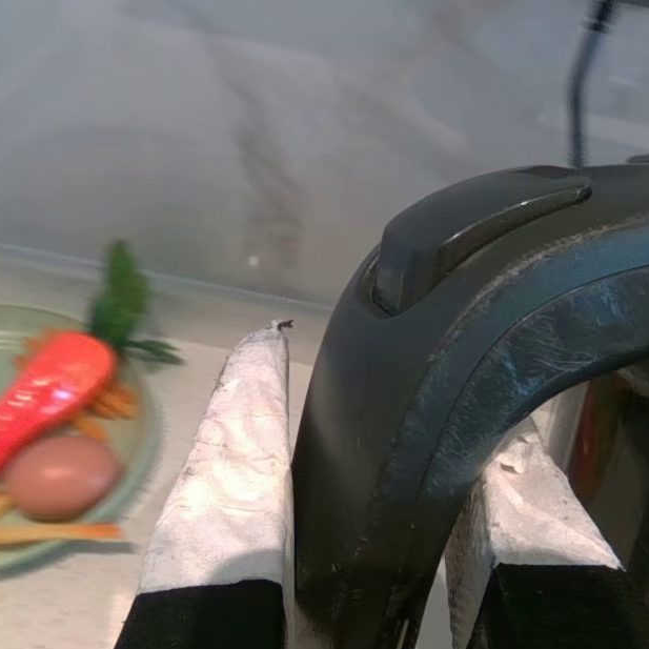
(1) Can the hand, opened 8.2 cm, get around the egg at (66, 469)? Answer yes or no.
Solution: Yes
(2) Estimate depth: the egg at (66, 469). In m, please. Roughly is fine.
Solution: ~0.36 m
